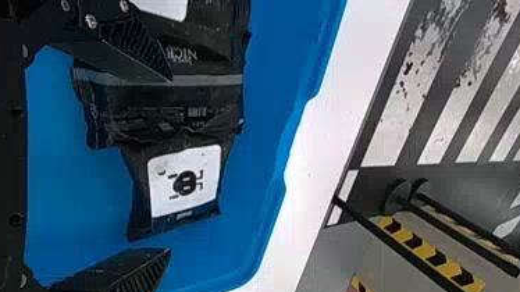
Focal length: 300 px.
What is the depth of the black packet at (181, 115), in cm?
22.7
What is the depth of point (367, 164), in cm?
194.5
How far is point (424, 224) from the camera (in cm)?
244.5
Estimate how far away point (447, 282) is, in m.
1.33
